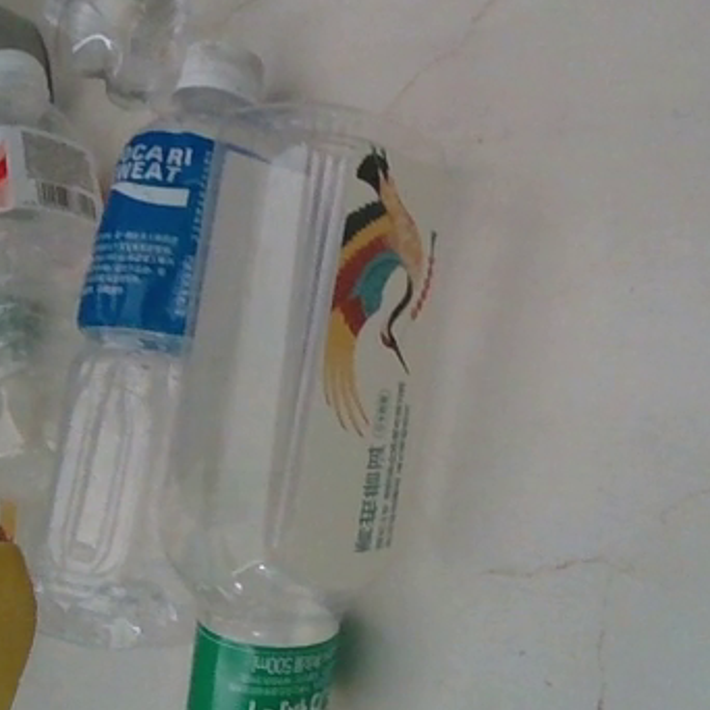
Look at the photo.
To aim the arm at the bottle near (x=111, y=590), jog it 99 mm left and 120 mm down.
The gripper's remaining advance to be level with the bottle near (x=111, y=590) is 111 mm.
